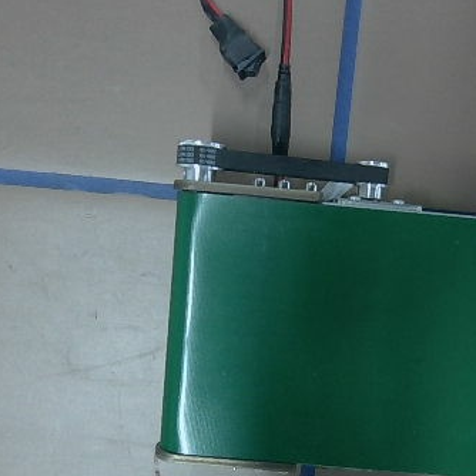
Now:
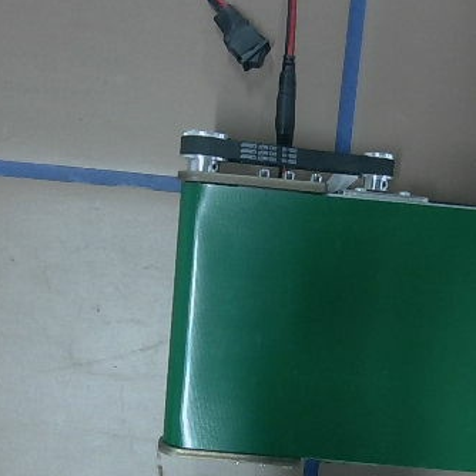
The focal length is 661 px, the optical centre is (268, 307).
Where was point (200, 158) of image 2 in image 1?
[196, 168]
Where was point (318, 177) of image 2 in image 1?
[313, 186]
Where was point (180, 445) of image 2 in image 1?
[177, 451]
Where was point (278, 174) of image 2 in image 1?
[273, 183]
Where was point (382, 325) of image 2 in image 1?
[377, 332]
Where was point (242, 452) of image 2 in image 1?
[239, 458]
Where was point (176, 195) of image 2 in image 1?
[172, 204]
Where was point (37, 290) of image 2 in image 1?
[35, 297]
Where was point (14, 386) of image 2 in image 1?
[13, 393]
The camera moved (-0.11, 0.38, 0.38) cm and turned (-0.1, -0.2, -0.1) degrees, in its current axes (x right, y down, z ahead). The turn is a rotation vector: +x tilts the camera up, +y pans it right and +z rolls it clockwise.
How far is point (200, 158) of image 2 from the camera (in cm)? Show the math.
In image 1: (196, 168)
Lens distortion: small
With the camera's turn undone = (196, 168) rotated by (0.1, 0.2, 0.1) degrees = (199, 167)
Parallax in y = 167 - 158 = 9 px, too small to triangulate
Estimated depth ≈ 35.3 cm
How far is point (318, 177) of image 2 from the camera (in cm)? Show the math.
In image 1: (313, 186)
Lens distortion: small
With the camera's turn undone = (313, 186) rotated by (0.1, 0.2, 0.1) degrees = (316, 185)
Parallax in y = 185 - 177 = 8 px, too small to triangulate
Estimated depth ≈ 36.4 cm
